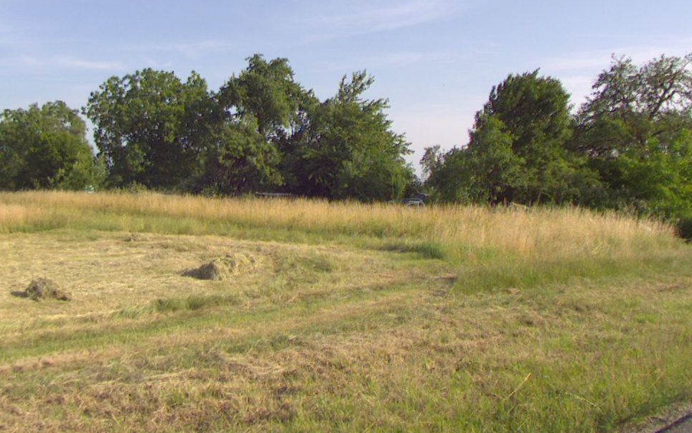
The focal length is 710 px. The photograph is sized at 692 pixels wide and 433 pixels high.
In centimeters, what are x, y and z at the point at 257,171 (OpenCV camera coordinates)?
(-594, -284, 4701)

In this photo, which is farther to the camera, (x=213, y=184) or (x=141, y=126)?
(x=141, y=126)

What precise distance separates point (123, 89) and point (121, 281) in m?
52.9

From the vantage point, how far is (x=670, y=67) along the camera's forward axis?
1973 inches

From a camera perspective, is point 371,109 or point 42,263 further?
point 371,109

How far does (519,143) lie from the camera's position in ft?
137

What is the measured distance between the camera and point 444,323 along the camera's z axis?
10.3m

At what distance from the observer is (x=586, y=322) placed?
10.8 meters

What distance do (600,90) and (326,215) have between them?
28882 millimetres

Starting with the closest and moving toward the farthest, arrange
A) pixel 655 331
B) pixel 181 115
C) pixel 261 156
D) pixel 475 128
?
pixel 655 331, pixel 475 128, pixel 261 156, pixel 181 115

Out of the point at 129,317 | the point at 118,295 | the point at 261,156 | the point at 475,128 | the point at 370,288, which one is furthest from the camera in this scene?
the point at 261,156

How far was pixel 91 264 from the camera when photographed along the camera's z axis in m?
15.9

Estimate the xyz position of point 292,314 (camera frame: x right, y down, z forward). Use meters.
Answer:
(-0.86, 1.48, 11.24)

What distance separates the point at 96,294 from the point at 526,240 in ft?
37.9

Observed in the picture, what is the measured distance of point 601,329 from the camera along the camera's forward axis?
976 centimetres

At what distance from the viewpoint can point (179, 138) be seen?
6602 centimetres

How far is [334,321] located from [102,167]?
49078mm

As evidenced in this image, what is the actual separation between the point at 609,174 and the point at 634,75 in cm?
822

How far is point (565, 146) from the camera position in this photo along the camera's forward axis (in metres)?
43.1

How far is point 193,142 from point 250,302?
5225cm

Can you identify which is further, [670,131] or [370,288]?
[670,131]

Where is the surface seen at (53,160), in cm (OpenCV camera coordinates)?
(-3217, -592, 7448)

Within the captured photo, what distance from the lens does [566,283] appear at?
608 inches
